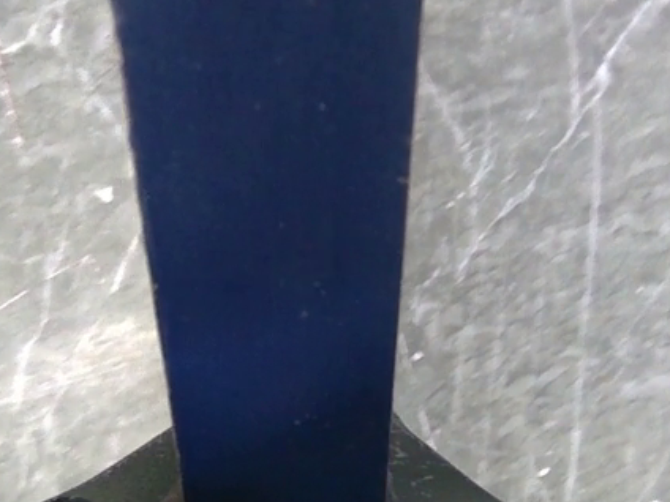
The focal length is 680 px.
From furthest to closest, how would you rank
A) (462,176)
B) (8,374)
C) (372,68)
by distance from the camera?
(462,176)
(8,374)
(372,68)

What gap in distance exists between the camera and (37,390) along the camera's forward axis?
0.467 m

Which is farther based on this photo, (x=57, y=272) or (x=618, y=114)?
(x=618, y=114)

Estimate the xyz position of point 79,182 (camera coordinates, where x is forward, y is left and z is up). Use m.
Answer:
(0.487, 0.181, 0.048)

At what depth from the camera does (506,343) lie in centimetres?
53.2

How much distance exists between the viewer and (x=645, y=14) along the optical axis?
59.2cm

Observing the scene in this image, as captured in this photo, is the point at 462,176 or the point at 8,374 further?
the point at 462,176

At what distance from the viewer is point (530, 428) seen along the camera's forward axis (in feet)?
1.762

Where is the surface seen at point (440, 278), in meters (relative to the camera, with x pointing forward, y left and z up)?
(0.526, -0.081, -0.022)

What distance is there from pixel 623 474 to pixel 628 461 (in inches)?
0.44

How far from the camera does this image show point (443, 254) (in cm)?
52.8

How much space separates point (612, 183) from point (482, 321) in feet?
0.541

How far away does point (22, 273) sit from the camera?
0.473m

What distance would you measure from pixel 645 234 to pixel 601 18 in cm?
18.4

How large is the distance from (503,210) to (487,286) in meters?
0.062

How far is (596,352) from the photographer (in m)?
0.555

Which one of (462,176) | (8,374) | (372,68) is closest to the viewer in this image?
(372,68)

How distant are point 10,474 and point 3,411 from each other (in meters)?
0.044

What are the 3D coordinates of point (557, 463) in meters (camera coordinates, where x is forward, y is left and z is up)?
(0.539, -0.180, -0.172)

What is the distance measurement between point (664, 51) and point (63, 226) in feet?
1.668

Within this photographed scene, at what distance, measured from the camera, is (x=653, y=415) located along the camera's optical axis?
561mm

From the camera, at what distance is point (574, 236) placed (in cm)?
55.6

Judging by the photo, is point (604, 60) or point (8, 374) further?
point (604, 60)
